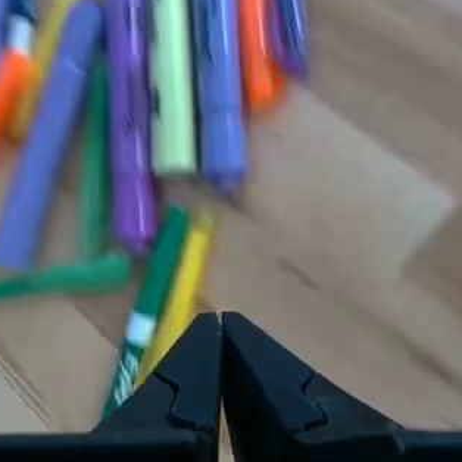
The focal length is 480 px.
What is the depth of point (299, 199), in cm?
18.8
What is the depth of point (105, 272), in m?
0.20
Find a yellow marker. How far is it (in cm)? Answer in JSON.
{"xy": [180, 308], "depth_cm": 19.3}
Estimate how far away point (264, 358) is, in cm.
8.0
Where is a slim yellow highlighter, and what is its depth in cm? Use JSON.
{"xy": [49, 30], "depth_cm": 21.2}
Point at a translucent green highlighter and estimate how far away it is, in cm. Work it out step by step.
Pixel: (171, 59)
Opposite edges: (150, 80), (190, 79)
Span in the image = sqrt((190 - 150)**2 + (80 - 79)**2) = 40 px
Physical span ~ 1.6 cm
Depth = focal length * physical span / span in the image = 480 * 1.6 / 40 = 19.2 cm
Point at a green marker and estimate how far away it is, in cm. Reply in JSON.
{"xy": [99, 275], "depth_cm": 20.3}
